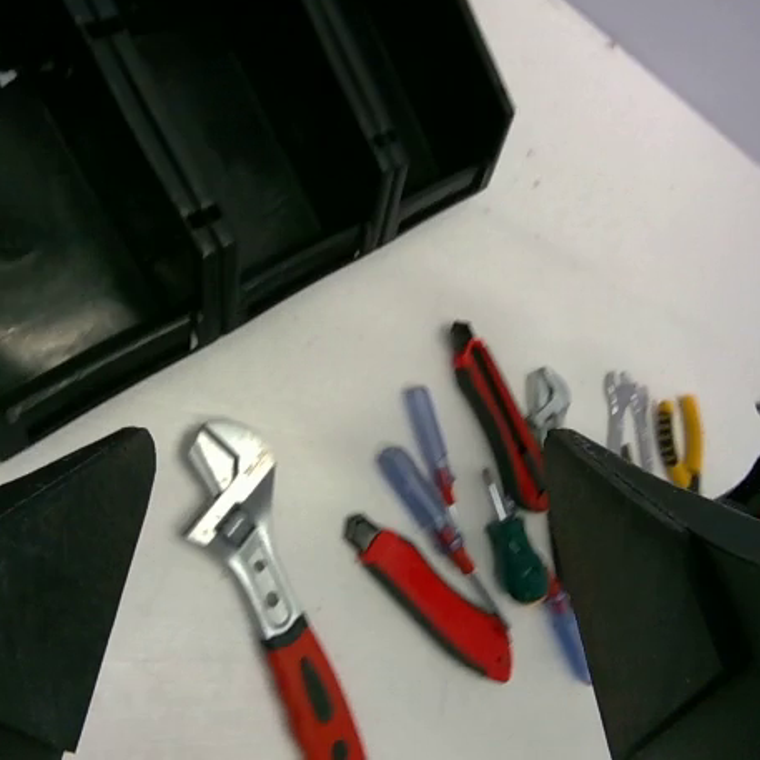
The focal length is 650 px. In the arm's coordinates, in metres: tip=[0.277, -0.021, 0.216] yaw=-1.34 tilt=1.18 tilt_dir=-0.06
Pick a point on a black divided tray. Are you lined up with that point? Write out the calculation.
Black divided tray: at (98, 160)
Going straight down, the gripper lands at: (112, 474)
Error right in the picture ≈ -0.026 m
Error up in the picture ≈ 0.148 m
Picture right, in the arm's axes = (cos(yaw), sin(yaw)) = (cos(-1.34), sin(-1.34)) = (0.229, -0.973)
Picture up, in the arm's axes = (-sin(yaw), cos(yaw)) = (0.973, 0.229)
Move = error right × picture right + error up × picture up = -0.026 × (0.229, -0.973) + 0.148 × (0.973, 0.229) = (0.138, 0.059) m
New position = tip + move = (0.277, -0.021) + (0.138, 0.059) = (0.415, 0.038) m
Length of the move = √(0.138² + 0.059²) = 0.150 m
Lined up (within 0.02 m)? 0.150 ≥ 0.02, so no
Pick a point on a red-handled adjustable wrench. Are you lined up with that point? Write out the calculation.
Red-handled adjustable wrench: at (231, 461)
Going straight down, the gripper lands at: (112, 474)
Error right in the picture ≈ 0.060 m
Error up in the picture ≈ 0.009 m
Picture right, in the arm's axes = (cos(yaw), sin(yaw)) = (cos(-1.34), sin(-1.34)) = (0.229, -0.973)
Picture up, in the arm's axes = (-sin(yaw), cos(yaw)) = (0.973, 0.229)
Move = error right × picture right + error up × picture up = 0.060 × (0.229, -0.973) + 0.009 × (0.973, 0.229) = (0.022, -0.056) m
New position = tip + move = (0.277, -0.021) + (0.022, -0.056) = (0.299, -0.077) m
Length of the move = √(0.022² + (-0.056)²) = 0.060 m
Lined up (within 0.02 m)? 0.060 ≥ 0.02, so no
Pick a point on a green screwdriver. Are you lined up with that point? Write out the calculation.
Green screwdriver: at (518, 564)
Going straight down, the gripper lands at: (112, 474)
Error right in the picture ≈ 0.269 m
Error up in the picture ≈ -0.057 m
Picture right, in the arm's axes = (cos(yaw), sin(yaw)) = (cos(-1.34), sin(-1.34)) = (0.229, -0.973)
Picture up, in the arm's axes = (-sin(yaw), cos(yaw)) = (0.973, 0.229)
Move = error right × picture right + error up × picture up = 0.269 × (0.229, -0.973) + (-0.057) × (0.973, 0.229) = (0.006, -0.275) m
New position = tip + move = (0.277, -0.021) + (0.006, -0.275) = (0.283, -0.296) m
Length of the move = √(0.006² + (-0.275)²) = 0.275 m
Lined up (within 0.02 m)? 0.275 ≥ 0.02, so no
